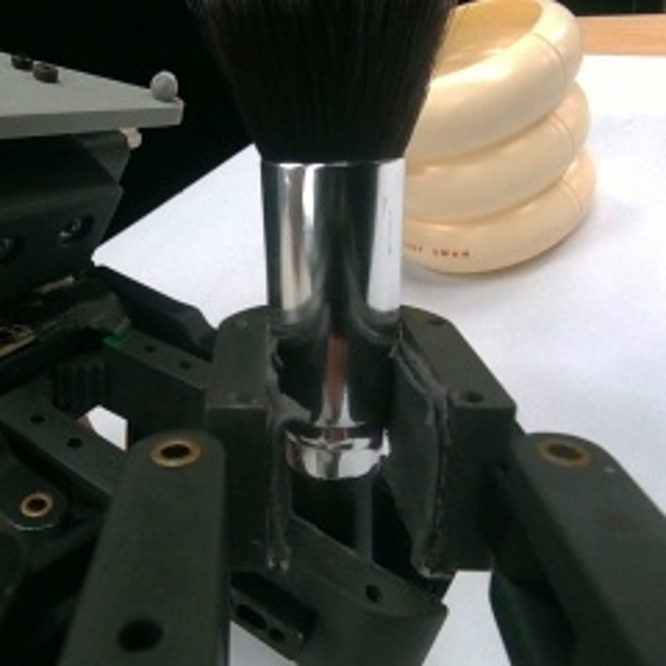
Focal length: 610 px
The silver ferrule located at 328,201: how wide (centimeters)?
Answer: Somewhere near 1.9 cm.
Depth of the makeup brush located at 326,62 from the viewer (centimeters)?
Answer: Its depth is about 7.4 cm.
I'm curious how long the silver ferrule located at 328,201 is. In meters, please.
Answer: That's around 0.044 m.
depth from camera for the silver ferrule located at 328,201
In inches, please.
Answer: Roughly 3.2 in.
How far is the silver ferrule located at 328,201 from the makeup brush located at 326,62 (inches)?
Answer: 0.7 in or so.
